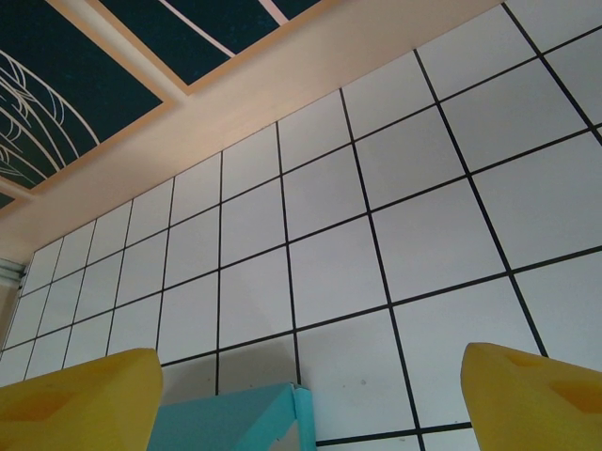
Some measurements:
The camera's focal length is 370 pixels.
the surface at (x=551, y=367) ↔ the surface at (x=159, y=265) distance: 20 in
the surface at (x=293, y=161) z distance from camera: 19 in
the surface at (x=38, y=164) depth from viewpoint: 22 in
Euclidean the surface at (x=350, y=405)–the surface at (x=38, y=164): 22 in
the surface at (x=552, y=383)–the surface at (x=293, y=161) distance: 17 in
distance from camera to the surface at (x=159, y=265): 21 in
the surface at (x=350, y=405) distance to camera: 12 in
